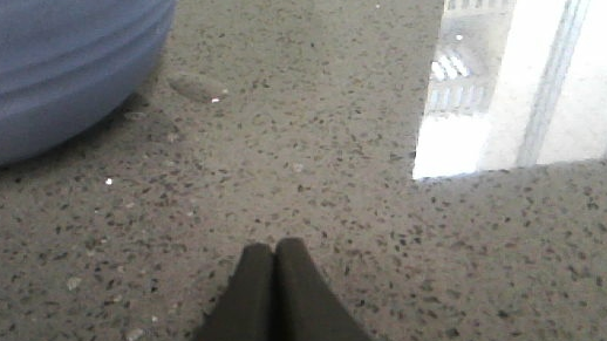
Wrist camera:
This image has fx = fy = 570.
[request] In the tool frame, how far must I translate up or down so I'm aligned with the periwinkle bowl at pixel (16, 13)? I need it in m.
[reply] up: 0.051
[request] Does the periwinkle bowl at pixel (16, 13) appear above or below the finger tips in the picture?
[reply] above
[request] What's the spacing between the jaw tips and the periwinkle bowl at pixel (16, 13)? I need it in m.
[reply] 0.078
